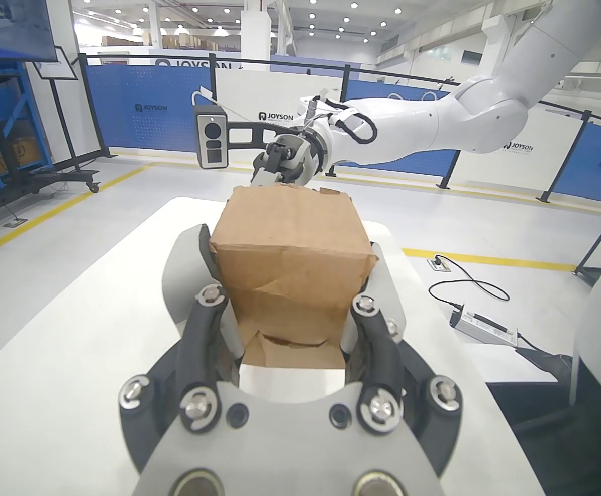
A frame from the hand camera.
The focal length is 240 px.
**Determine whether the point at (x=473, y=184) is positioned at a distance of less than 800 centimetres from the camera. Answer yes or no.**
Yes.

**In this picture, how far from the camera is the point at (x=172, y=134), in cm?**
284.4 centimetres.

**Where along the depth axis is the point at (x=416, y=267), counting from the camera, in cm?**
161.1 centimetres.

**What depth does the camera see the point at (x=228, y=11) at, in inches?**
156.5 inches.

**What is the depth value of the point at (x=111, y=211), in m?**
1.767 metres.

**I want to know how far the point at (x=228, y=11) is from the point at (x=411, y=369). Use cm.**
591.7 centimetres.

